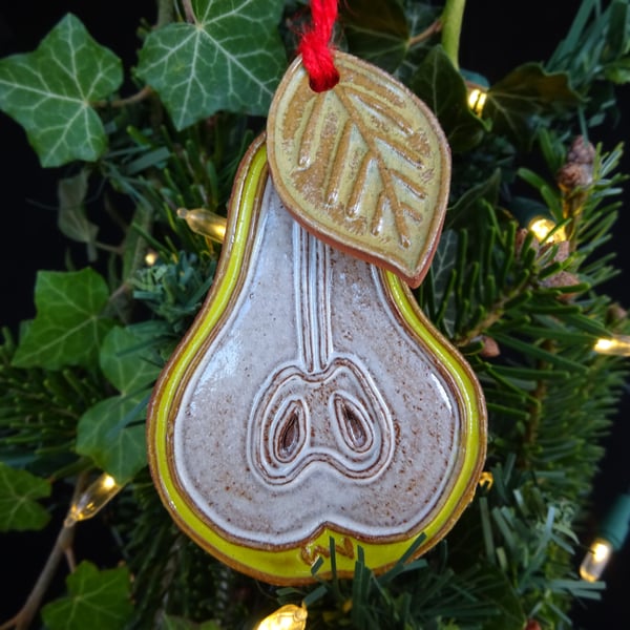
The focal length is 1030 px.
bigger in real life the ceramic pear ornament or the ivy leaf at <124, 408>: The ceramic pear ornament.
max dimension of the leaf-shaped ceramic tag: 0.045 m.
the leaf-shaped ceramic tag breadth: 0.032 m.
the ceramic pear ornament width across: 0.058 m.
foreground pick, the ceramic pear ornament vs the ivy leaf at <124, 408>: The ceramic pear ornament.
